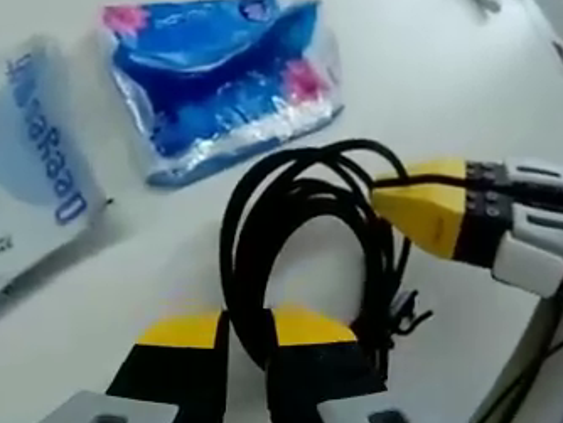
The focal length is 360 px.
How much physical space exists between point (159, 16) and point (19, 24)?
86 millimetres

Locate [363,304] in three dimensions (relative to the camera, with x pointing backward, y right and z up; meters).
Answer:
(-0.188, 0.045, -0.051)

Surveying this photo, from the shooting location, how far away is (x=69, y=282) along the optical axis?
5.06 inches

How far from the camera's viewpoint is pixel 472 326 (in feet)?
0.749

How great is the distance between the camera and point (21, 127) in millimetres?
122

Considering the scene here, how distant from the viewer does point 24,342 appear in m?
0.112

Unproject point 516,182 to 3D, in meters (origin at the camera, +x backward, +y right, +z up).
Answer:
(-0.140, 0.110, 0.009)

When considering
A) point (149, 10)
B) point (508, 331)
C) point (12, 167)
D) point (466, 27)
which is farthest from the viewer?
point (466, 27)

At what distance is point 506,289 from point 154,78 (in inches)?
12.08

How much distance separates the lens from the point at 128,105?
131mm

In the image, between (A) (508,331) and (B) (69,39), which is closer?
(B) (69,39)

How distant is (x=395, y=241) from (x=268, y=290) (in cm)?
8.7

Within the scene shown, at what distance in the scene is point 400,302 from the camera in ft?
0.632

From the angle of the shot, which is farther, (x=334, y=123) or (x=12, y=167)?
(x=334, y=123)

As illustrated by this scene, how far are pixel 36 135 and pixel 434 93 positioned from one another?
30.3 centimetres

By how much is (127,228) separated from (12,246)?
0.170 feet

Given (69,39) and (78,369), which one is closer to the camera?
(78,369)

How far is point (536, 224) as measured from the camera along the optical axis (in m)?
0.118

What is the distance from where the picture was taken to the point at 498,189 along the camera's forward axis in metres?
0.139

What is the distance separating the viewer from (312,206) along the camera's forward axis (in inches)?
6.28

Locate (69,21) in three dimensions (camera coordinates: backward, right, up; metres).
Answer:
(-0.156, -0.119, 0.106)

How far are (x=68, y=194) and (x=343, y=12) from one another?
258 millimetres

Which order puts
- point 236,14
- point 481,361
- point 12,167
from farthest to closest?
point 481,361 > point 236,14 > point 12,167
